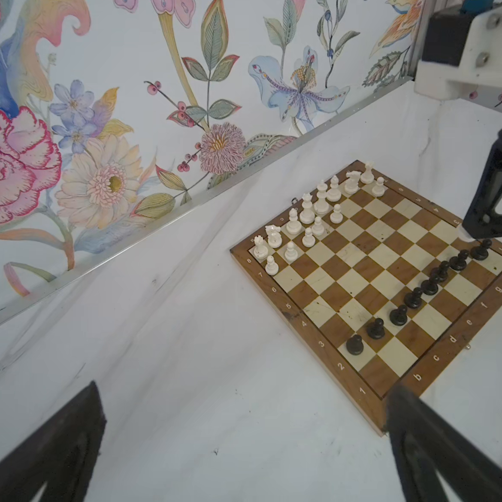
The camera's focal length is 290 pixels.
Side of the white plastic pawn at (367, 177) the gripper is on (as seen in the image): left
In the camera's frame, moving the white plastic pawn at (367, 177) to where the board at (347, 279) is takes 5.6 cm to the left, 12.3 cm down and 7.9 cm back.
